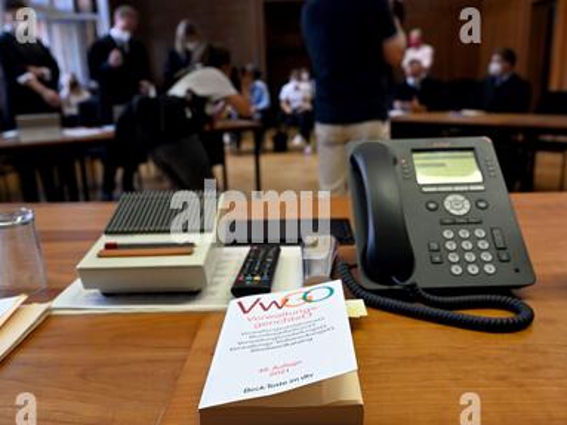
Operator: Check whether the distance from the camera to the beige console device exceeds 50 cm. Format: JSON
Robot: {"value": true}
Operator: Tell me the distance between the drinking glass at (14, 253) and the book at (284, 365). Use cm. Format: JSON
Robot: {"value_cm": 43.6}
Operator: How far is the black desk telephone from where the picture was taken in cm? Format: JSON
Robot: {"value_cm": 98.2}
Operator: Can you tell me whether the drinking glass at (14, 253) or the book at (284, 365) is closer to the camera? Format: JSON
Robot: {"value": "book"}
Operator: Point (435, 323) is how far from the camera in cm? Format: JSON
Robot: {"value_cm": 91.2}
